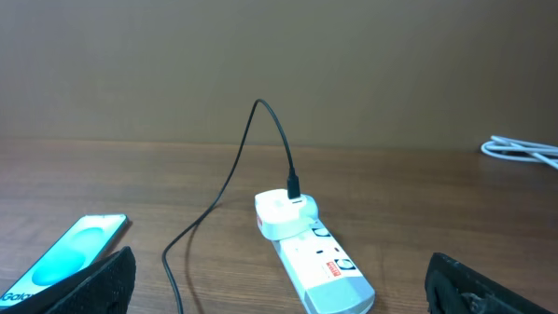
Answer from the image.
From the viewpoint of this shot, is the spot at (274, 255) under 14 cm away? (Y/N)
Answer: N.
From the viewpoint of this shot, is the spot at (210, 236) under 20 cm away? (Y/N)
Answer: N.
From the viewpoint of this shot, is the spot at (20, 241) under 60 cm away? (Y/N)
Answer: Y.
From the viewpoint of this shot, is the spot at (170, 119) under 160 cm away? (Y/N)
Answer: Y.
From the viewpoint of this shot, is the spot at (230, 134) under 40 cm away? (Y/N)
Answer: N.
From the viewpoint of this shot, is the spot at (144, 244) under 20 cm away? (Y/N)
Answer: N.
